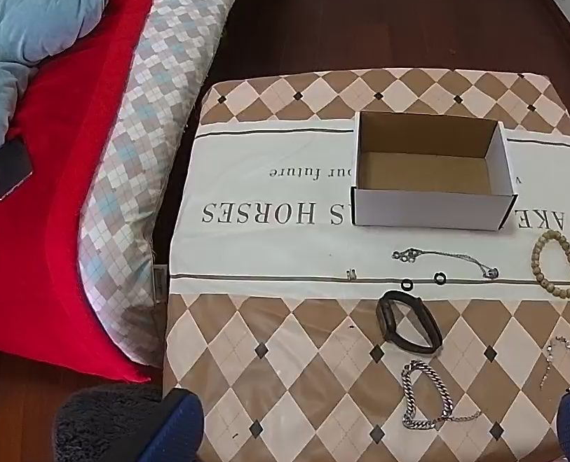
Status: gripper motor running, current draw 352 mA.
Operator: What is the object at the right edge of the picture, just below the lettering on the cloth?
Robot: It's a bracelet made of tan, round beads.
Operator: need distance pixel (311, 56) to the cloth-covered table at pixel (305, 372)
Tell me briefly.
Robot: It comes to 1228 millimetres.
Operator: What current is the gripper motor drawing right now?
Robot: 352 mA
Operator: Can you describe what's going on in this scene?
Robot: A table with a brown, cream and white diamond-patterned cover holds an open, empty box and several pieces of jewelry, including chains, a beaded bracelet and a dark wristband. To the left is what looks like a bed with red and checkered fabric, and the floor is dark reddish brown.
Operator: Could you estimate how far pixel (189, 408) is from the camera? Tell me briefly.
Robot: The camera is 109 millimetres from pixel (189, 408).
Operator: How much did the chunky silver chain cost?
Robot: I can't tell from the photo.
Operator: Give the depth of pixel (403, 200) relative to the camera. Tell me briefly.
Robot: 445 millimetres or so.
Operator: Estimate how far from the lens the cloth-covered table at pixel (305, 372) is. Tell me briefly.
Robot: The depth is 415 millimetres.
